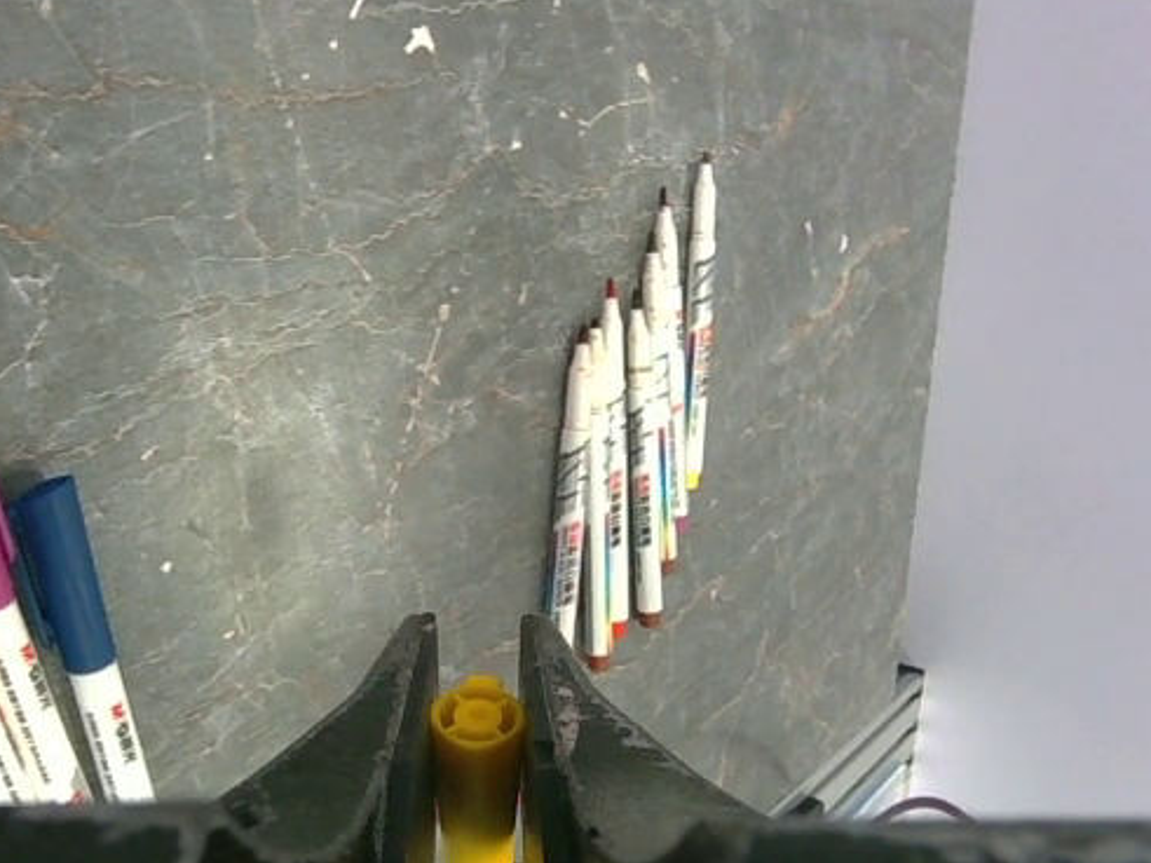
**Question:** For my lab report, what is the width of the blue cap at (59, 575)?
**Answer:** 1.5 centimetres

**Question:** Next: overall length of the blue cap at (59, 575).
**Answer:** 4.1 centimetres

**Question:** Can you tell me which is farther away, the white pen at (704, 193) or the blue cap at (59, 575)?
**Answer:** the white pen

